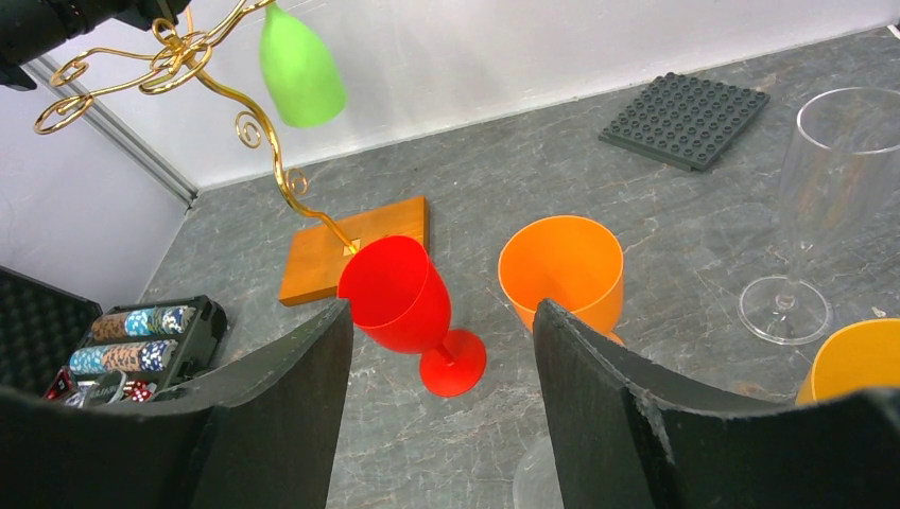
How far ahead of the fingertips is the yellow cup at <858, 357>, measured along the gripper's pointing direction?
Around 2.7 centimetres.
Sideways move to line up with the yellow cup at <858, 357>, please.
Right: 21.5 centimetres.
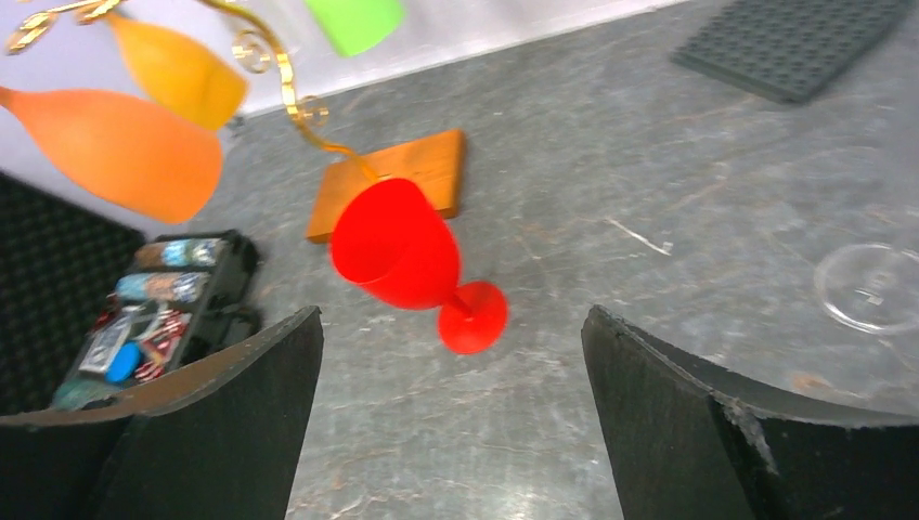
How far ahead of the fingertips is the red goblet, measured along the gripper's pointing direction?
Around 11.1 centimetres.
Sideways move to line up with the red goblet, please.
Left: 2.7 centimetres.
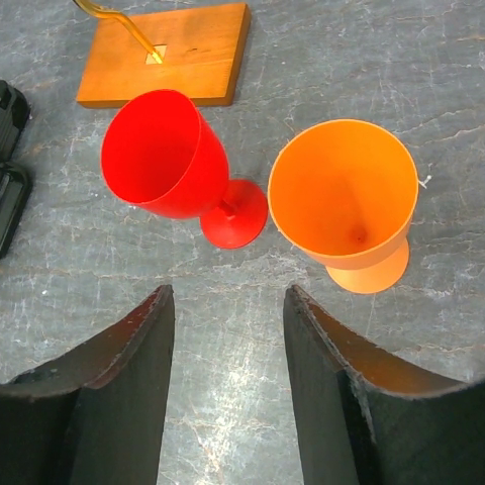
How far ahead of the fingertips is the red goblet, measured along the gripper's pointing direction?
Around 19.5 centimetres.
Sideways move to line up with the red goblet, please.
Left: 5.5 centimetres.
